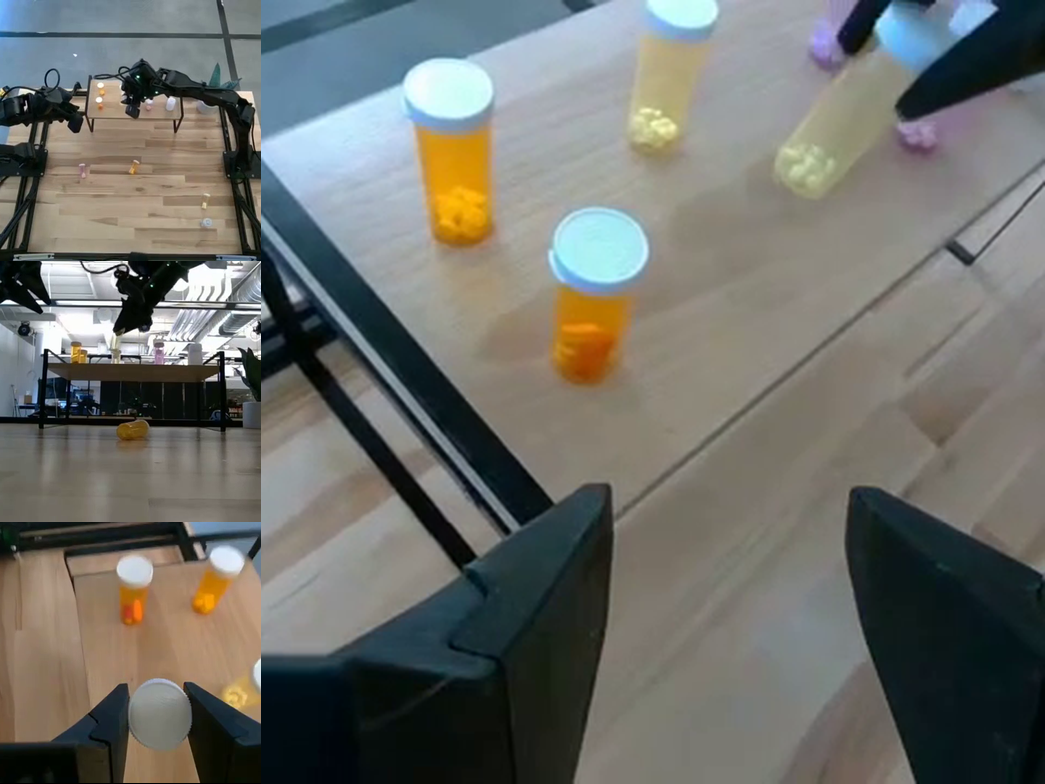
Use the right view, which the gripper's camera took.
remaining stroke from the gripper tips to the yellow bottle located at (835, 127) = 20cm.
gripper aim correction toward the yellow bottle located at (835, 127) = Right 5cm; up 6cm.
